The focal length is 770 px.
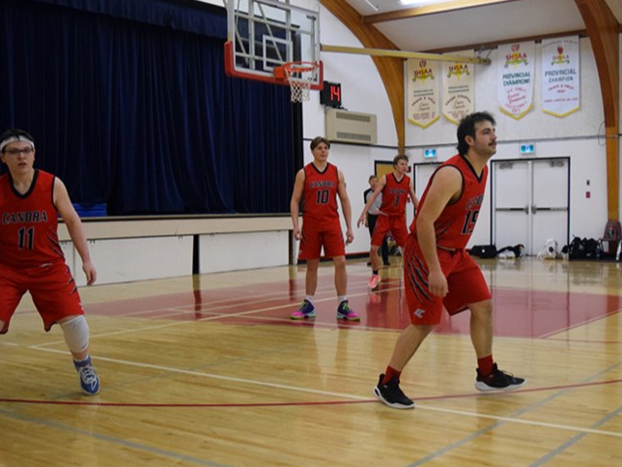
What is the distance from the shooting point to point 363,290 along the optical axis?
37.2 ft

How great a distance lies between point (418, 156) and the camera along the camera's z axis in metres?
21.1

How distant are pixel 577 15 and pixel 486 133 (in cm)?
1463

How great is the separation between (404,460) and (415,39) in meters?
17.8

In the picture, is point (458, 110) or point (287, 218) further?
point (458, 110)

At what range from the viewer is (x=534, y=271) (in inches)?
578

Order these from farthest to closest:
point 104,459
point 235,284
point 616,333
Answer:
point 235,284 → point 616,333 → point 104,459

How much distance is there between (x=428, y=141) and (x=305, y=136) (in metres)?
4.33

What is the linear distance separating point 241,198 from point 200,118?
1956 millimetres

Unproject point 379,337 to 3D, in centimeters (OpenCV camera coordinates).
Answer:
(64, 98, 720)

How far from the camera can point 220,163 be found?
638 inches

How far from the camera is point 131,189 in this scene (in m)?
14.5

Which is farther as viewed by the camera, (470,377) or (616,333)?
(616,333)

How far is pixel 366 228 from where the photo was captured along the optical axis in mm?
20493

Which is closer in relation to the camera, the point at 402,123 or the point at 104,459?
the point at 104,459

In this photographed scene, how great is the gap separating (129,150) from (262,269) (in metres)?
3.68

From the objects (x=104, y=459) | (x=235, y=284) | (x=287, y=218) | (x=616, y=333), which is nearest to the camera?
(x=104, y=459)

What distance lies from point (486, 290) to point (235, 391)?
6.07 ft

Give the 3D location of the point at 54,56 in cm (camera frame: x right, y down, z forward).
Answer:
(-435, -301, 1340)

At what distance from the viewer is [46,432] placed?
444 centimetres

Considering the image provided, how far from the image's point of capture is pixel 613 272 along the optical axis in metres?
14.1

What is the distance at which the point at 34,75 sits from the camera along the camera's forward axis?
517 inches

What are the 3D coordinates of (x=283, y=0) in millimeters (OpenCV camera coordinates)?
(-616, -5291, 17515)
